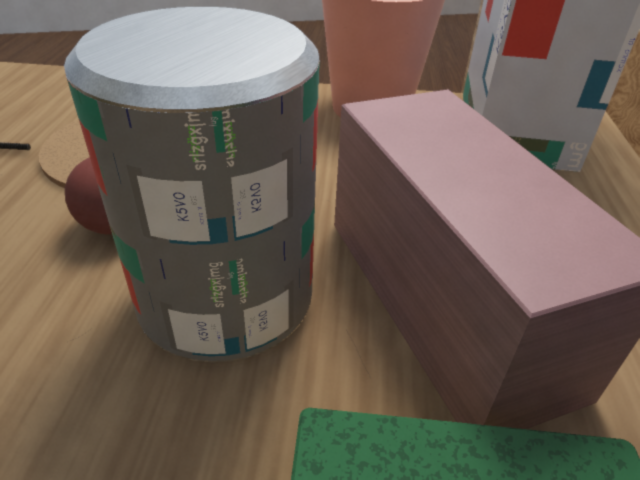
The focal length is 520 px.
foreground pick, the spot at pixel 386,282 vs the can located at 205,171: The can located at 205,171.
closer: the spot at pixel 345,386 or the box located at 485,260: The box located at 485,260.
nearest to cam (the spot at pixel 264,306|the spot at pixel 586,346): The spot at pixel 586,346.
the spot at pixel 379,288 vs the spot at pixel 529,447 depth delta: 7.9 centimetres.
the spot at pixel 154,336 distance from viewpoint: 19.5 centimetres.
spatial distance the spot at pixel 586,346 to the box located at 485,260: 4.2 centimetres.
